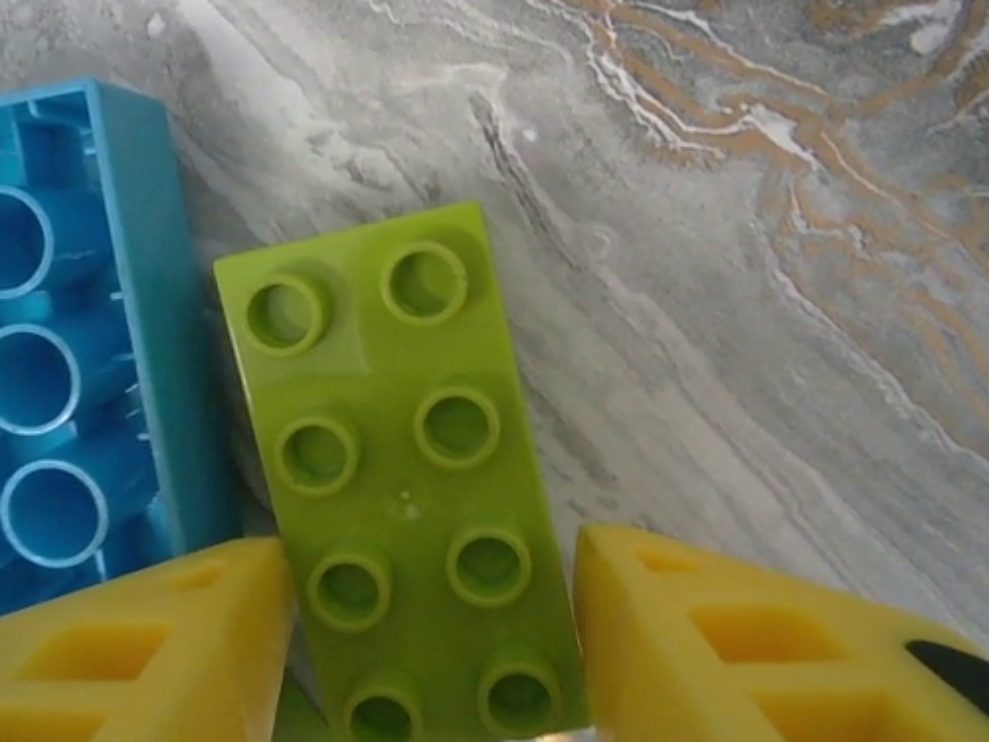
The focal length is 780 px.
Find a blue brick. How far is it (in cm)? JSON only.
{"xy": [32, 274], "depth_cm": 9.4}
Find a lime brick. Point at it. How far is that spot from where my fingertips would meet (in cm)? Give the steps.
Where the fingertips would meet: pixel (428, 566), depth ≈ 9.3 cm
Lime brick: pixel (370, 333), depth ≈ 8.6 cm
Ahead = object depth − fingertip depth = 8.6 − 9.3 = -0.7 cm
Right of the fingertips ≈ -0.7 cm
Down from the fingertips ≈ -2.9 cm
Total distance = √(ahead² + right² + down²) = √((-0.7)² + (-0.7)² + (-2.9)²) = 3.1 cm
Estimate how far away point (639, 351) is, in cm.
10.4
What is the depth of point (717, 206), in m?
0.102
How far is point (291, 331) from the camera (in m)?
0.088
